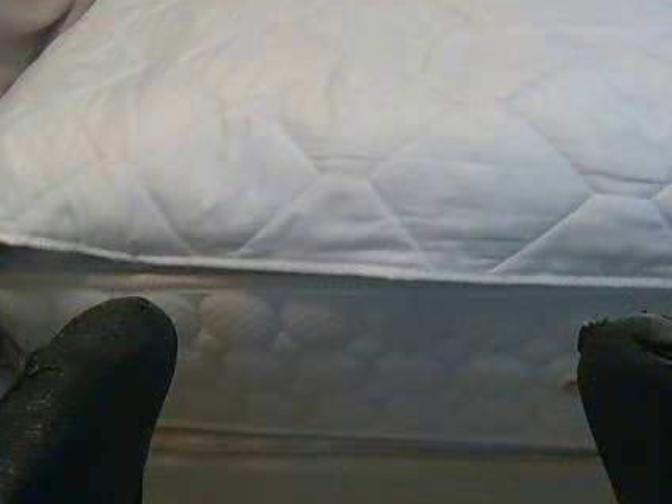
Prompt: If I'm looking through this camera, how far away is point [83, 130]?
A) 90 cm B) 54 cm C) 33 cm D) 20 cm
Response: B

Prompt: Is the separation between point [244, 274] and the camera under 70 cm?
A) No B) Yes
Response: B

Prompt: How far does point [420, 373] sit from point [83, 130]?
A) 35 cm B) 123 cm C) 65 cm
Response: A

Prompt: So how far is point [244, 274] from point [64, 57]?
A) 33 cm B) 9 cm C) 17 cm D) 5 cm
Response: A

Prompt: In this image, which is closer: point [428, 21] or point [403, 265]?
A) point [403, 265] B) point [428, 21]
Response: A

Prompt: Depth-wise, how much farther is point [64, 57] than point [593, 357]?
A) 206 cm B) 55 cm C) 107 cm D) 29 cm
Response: B

